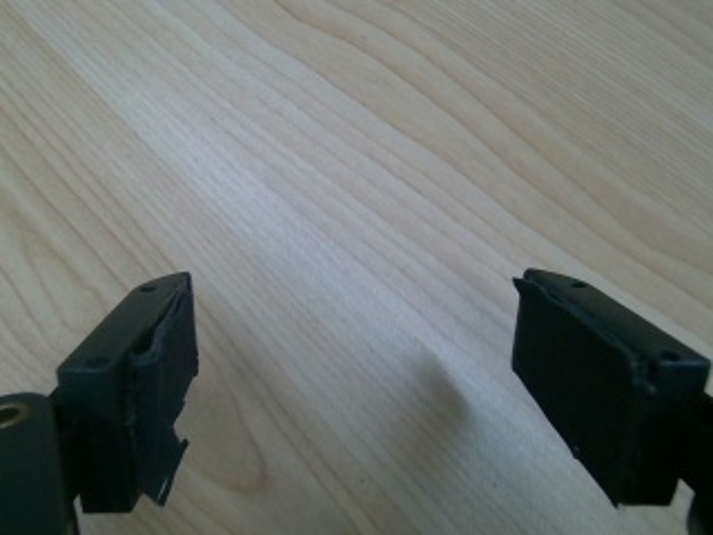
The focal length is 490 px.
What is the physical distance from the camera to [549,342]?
3.40 inches

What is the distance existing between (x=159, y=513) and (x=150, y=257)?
0.058 m

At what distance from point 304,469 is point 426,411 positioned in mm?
31

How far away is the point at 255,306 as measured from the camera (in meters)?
0.117

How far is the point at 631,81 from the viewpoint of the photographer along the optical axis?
180mm

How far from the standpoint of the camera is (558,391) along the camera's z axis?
0.278ft

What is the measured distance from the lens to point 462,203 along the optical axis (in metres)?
0.143

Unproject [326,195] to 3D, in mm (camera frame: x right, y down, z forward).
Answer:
(-9, -20, 135)

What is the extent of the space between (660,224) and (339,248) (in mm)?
101

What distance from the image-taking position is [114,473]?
6.0 centimetres

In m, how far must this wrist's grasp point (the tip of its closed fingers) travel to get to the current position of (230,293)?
0.031

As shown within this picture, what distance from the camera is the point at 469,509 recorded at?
0.109 meters

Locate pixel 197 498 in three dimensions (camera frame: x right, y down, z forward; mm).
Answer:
(-33, 48, 97)

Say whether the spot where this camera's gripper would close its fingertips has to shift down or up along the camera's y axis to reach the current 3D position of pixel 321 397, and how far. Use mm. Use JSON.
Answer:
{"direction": "down", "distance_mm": 24}

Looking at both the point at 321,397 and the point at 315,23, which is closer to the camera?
the point at 321,397

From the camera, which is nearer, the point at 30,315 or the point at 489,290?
the point at 30,315

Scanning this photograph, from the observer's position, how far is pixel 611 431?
7.2 cm

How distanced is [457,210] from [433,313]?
0.109 feet

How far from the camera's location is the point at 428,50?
0.167m

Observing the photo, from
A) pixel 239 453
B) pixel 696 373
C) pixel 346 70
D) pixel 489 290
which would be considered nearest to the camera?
pixel 696 373

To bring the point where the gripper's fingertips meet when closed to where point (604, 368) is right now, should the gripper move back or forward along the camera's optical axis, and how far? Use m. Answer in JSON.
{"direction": "back", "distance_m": 0.040}

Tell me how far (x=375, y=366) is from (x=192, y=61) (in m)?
0.107

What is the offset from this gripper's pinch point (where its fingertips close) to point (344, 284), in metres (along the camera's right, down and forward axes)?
(-0.003, -0.002, 0.012)

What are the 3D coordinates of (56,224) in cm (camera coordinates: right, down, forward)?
(-7.5, -1.1, 11.5)

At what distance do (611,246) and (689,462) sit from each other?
0.091 meters

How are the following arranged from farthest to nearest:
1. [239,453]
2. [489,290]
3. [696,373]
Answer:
[489,290], [239,453], [696,373]

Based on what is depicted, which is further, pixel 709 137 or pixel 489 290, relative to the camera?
pixel 709 137
